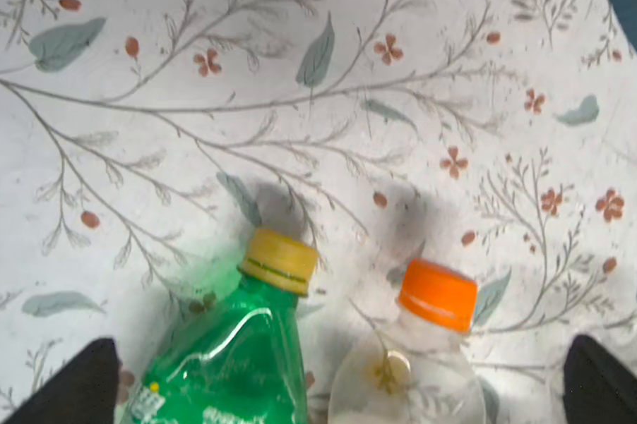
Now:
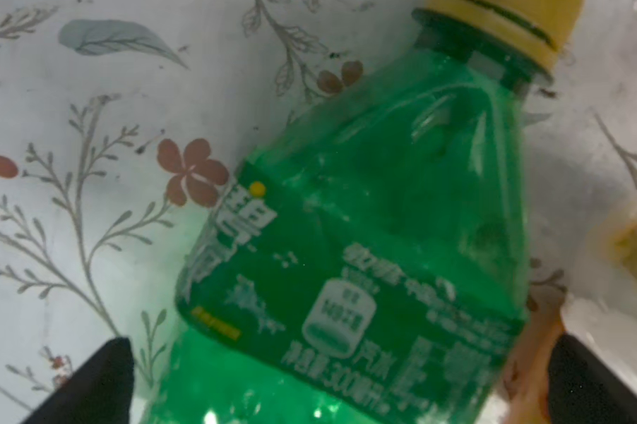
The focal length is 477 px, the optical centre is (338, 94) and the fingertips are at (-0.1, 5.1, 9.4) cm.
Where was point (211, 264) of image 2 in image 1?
out of view
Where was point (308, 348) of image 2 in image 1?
out of view
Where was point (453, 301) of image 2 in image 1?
out of view
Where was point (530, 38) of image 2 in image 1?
[288, 281]
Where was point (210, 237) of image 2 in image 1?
[127, 421]
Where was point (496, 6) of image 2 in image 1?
[270, 268]
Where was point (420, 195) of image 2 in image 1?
[245, 372]
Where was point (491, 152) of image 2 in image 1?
[279, 342]
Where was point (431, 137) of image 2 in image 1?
[247, 339]
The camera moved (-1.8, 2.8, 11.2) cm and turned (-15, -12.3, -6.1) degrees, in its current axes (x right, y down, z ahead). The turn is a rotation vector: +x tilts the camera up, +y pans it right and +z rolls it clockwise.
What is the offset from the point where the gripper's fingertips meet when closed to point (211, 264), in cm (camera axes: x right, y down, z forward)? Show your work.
In image 1: out of view, so can't triangulate
Depth ~ 9.3 cm
Right of the camera ~ -2.5 cm
Down from the camera ~ 3.1 cm
From the fingertips = (right, down, depth) - fingertips = (-2.5, 3.1, 9.3) - (-0.1, 5.1, 9.4) = (-2.4, -2.0, -0.1) cm
Would the fingertips close on that exact spot? no
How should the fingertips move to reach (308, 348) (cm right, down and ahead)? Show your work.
In image 1: out of view, so can't triangulate
Depth ~ 9.2 cm
Right of the camera ~ -0.6 cm
Down from the camera ~ 4.6 cm
From the fingertips = (right, down, depth) - fingertips = (-0.6, 4.6, 9.2) - (-0.1, 5.1, 9.4) = (-0.5, -0.5, -0.2) cm
Would the fingertips close on that exact spot? yes
